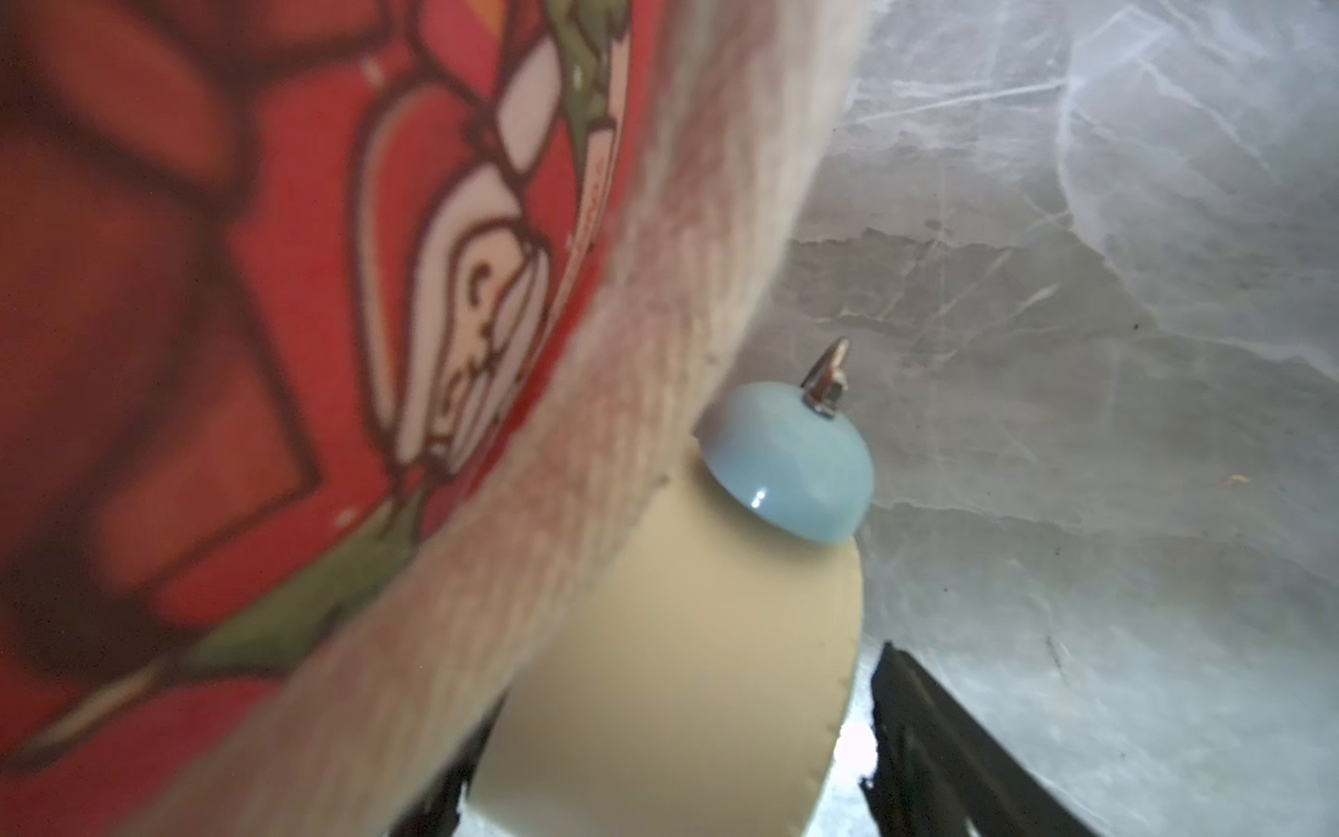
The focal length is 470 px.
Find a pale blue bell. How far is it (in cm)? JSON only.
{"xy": [789, 471], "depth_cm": 7.9}
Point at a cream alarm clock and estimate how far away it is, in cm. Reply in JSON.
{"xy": [688, 652], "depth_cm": 7.2}
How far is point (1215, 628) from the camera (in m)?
0.133
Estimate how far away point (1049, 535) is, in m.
0.140
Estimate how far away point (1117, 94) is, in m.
0.146
